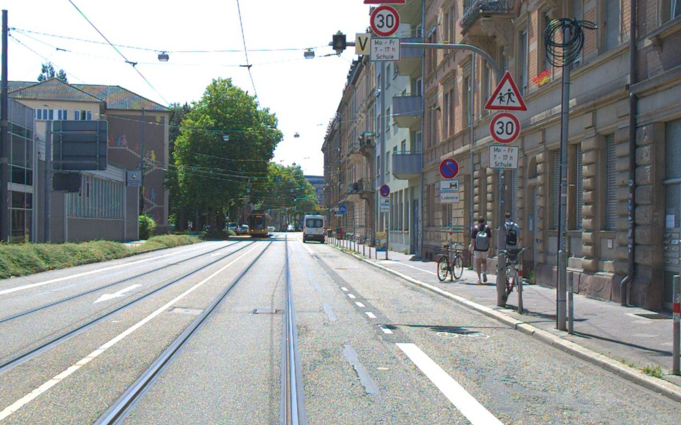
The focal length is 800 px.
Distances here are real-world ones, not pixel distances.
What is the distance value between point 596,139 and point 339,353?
10202 millimetres

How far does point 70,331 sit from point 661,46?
1119cm

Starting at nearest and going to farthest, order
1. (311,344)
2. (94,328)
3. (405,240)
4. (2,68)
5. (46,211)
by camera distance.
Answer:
(311,344)
(94,328)
(2,68)
(46,211)
(405,240)

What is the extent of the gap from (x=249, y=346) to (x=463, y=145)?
71.3ft

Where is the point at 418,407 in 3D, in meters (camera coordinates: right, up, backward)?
(0.69, -1.64, -7.06)

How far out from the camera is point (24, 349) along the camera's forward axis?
9.69 meters

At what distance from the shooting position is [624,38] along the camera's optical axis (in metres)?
16.3

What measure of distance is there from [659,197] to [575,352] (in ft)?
18.0

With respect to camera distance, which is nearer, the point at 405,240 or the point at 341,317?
the point at 341,317

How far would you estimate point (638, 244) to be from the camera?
1564cm

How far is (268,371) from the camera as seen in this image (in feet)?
28.4

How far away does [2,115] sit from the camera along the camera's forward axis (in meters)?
35.7

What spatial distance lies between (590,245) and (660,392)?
394 inches

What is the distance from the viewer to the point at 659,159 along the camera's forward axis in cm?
1499

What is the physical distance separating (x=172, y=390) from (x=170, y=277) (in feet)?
54.8

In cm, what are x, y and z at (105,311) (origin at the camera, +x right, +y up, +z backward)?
(-420, -169, -1406)

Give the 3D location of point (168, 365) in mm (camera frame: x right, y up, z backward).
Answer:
(-1957, -1650, -8953)

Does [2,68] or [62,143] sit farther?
[62,143]

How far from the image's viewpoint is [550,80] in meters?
20.9

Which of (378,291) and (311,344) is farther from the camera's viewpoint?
(378,291)

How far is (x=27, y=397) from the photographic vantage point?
701 centimetres

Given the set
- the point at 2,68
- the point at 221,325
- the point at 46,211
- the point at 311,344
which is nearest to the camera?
the point at 311,344

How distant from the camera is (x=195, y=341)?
35.5 feet
